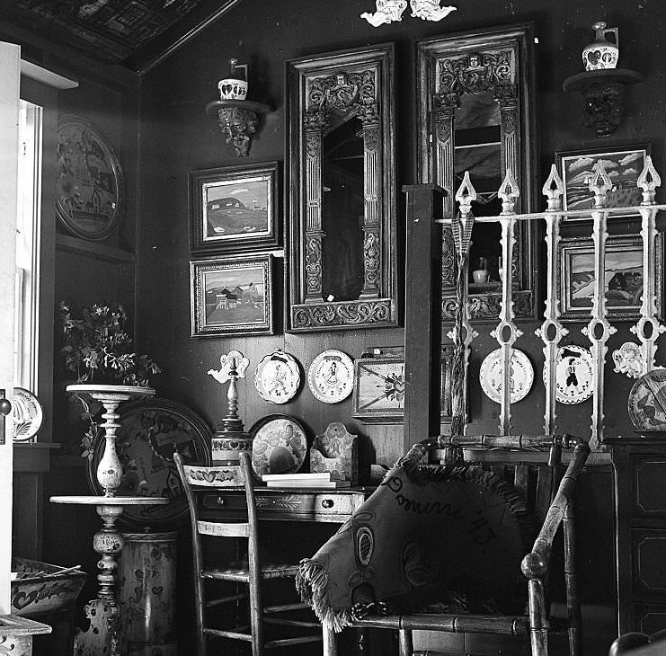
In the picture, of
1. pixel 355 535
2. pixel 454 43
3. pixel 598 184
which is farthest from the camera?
pixel 454 43

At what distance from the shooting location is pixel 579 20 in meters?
5.42

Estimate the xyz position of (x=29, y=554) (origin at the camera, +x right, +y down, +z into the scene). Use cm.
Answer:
(-150, 112, 537)

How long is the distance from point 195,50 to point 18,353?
2.09m

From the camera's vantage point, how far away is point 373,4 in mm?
5895

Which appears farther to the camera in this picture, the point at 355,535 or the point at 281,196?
the point at 281,196

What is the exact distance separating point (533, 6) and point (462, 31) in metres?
0.36

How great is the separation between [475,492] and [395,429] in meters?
2.12

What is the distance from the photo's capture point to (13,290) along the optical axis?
4.19 meters

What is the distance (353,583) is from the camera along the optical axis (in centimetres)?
314

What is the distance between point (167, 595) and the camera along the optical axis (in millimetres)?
5577

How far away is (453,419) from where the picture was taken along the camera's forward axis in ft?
13.7

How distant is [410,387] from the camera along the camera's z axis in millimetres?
3935

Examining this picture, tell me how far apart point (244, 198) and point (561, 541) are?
2975mm

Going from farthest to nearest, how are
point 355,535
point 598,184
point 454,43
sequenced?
point 454,43 → point 598,184 → point 355,535

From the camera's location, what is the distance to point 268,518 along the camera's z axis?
17.0 ft

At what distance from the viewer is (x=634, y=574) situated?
3.11m

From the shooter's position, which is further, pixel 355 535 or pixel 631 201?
pixel 631 201

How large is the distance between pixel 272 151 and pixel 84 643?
275 centimetres

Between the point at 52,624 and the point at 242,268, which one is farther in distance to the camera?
the point at 242,268

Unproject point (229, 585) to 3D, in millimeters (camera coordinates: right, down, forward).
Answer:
(-549, 1369, 5823)

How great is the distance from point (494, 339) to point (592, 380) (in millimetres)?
509

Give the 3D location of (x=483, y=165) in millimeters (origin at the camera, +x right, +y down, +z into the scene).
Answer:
(743, -798, 5477)
